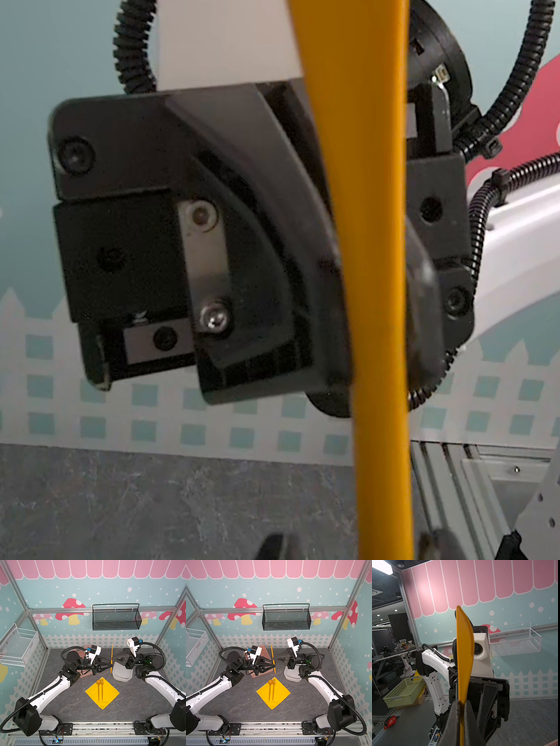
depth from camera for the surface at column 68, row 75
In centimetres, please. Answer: 63.3 centimetres.
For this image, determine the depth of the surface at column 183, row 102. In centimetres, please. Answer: 12.1 centimetres.
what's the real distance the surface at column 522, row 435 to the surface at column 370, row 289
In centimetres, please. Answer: 81.0 centimetres.
